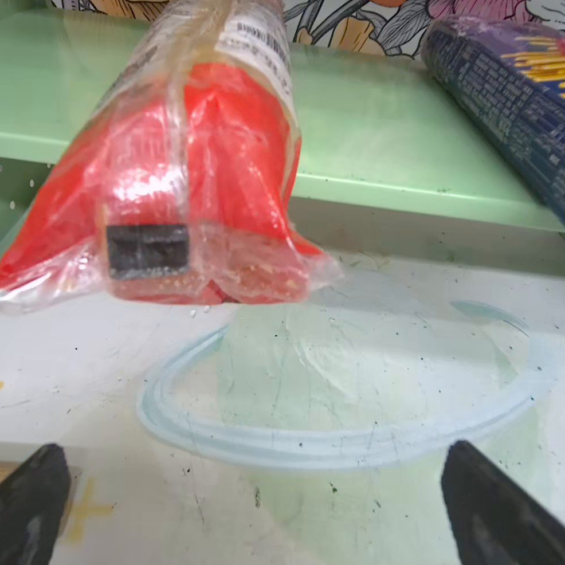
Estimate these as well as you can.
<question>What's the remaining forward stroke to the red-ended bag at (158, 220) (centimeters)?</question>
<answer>roughly 1.5 centimeters</answer>
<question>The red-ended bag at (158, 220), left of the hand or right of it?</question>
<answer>left</answer>
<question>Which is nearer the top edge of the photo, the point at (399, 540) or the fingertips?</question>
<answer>the fingertips</answer>
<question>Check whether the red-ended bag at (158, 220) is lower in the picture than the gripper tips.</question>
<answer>no</answer>
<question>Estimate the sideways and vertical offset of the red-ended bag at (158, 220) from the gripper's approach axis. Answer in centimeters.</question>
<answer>left by 2.0 centimeters and up by 5.5 centimeters</answer>
